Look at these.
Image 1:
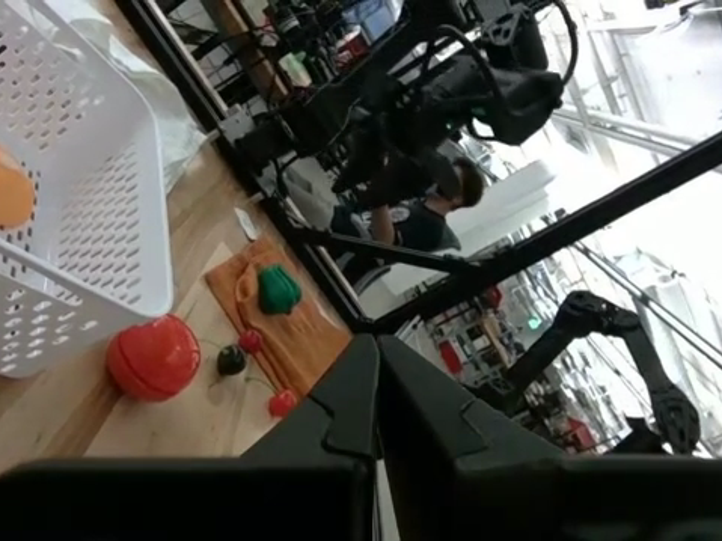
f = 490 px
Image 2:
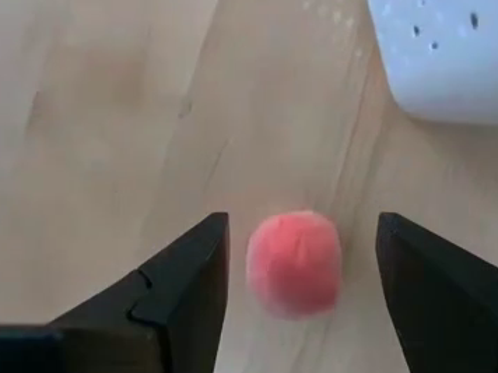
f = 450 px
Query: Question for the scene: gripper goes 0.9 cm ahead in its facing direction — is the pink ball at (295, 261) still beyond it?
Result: Yes
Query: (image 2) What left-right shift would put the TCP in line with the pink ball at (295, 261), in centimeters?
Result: Compared with the fingertips, the pink ball at (295, 261) sits off to the side by 0.3 cm to the left.
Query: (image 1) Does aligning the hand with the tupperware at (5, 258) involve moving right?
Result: No
